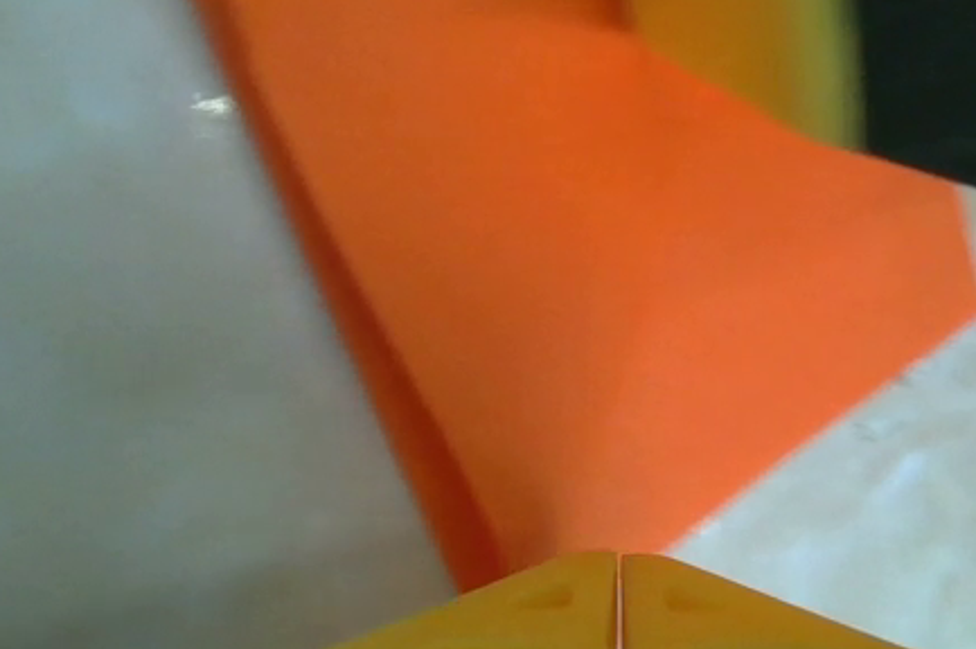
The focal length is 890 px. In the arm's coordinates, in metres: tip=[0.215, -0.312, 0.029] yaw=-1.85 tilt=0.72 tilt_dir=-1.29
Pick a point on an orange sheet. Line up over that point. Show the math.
Orange sheet: at (607, 287)
Going straight down, the gripper lands at: (545, 546)
Offset right in the image ≈ 0.009 m
Offset up in the image ≈ 0.031 m
Image right, in the arm's axes = (cos(yaw), sin(yaw)) = (cos(-1.85), sin(-1.85)) = (-0.276, -0.961)
Image up, in the arm's axes = (-sin(yaw), cos(yaw)) = (0.961, -0.276)
Move = offset right · image right + offset up · image up = 0.009 · (-0.276, -0.961) + 0.031 · (0.961, -0.276) = (0.027, -0.017) m
Target = tip + move = (0.215, -0.312) + (0.027, -0.017) = (0.242, -0.329) m
Distance to move = √(0.027² + (-0.017)²) = 0.032 m
Lined up before moving (within 0.02 m)? 0.032 ≥ 0.02, so no
